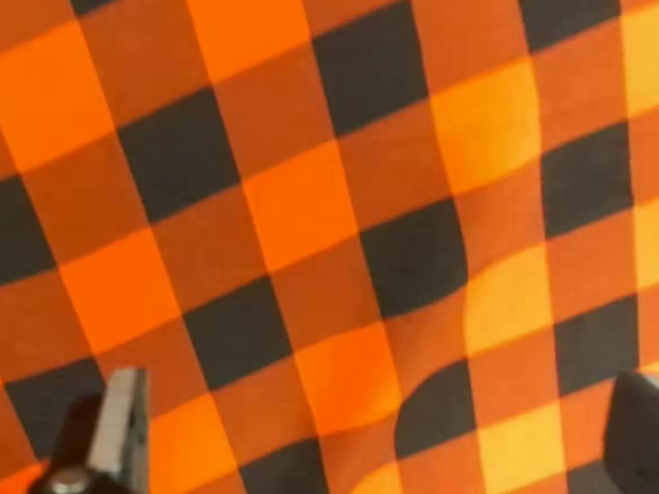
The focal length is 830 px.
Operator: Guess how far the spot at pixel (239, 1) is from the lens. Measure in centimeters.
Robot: 32.3 centimeters
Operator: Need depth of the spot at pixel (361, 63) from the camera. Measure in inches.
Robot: 13.5 inches
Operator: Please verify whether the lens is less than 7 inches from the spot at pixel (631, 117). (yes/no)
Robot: No
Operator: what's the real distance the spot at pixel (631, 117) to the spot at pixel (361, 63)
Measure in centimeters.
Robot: 12.2 centimeters
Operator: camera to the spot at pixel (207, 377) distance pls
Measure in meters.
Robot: 0.367 meters
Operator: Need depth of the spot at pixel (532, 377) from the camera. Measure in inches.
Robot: 16.1 inches
